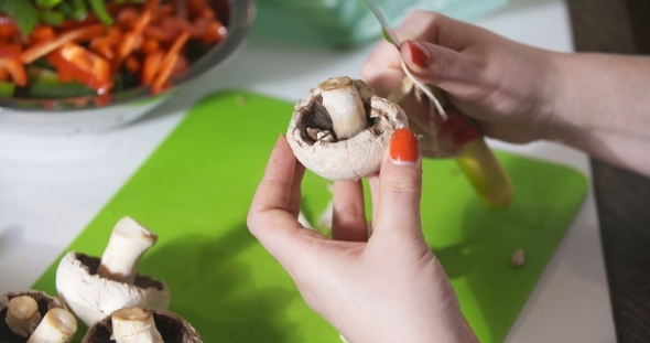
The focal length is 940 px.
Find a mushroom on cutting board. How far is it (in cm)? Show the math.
Pixel: (343, 129)
Edges: (290, 145), (402, 110)
Apparent size = sqrt((402 - 290)^2 + (145 - 110)^2) = 117 px
Actual size: about 5.1 cm
Depth = focal length * actual size / apparent size = 940 * 5.1 / 117 = 41.0 cm
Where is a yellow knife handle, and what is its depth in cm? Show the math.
Pixel: (483, 168)
Edges: (432, 86), (505, 206)
Apparent size = sqrt((505 - 432)^2 + (206 - 86)^2) = 140 px
Actual size: about 7.5 cm
Depth = focal length * actual size / apparent size = 940 * 7.5 / 140 = 50.4 cm
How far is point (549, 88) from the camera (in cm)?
47.8
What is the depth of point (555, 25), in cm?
67.4
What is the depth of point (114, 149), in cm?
55.8
